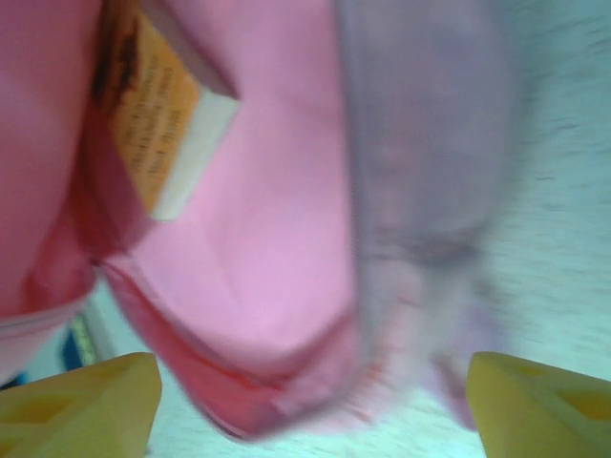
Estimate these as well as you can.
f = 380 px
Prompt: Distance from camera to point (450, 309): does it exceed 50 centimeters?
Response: no

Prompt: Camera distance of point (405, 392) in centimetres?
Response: 21.0

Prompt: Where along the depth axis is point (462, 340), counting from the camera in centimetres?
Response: 18.9

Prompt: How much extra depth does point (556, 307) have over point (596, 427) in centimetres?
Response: 10.6

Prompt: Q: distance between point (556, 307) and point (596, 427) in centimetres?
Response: 12.4

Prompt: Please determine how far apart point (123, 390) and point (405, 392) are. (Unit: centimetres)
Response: 17.2

